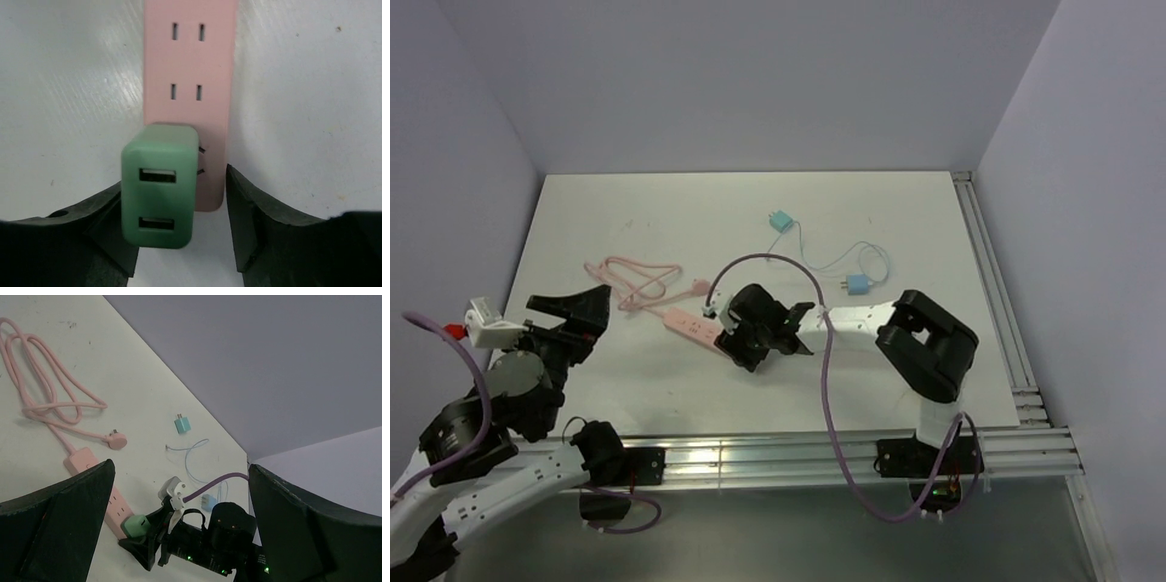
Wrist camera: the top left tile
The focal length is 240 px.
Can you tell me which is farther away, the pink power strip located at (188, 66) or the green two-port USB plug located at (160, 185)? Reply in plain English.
It's the pink power strip.

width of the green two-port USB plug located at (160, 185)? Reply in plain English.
Close to 2.5 centimetres.

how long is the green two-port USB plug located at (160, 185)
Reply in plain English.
I'd guess 5.0 centimetres.

